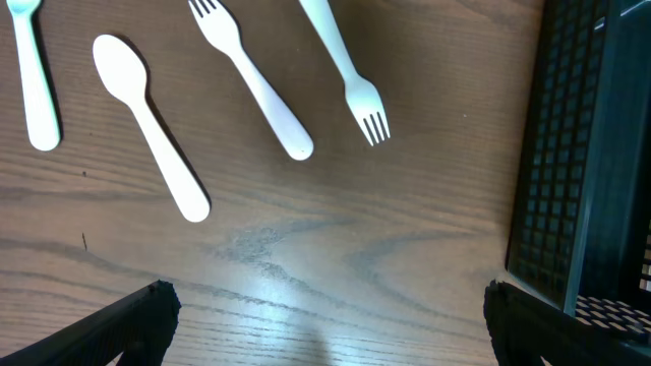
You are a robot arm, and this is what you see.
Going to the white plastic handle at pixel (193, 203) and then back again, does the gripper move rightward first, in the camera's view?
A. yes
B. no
B.
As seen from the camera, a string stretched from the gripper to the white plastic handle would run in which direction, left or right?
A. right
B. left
B.
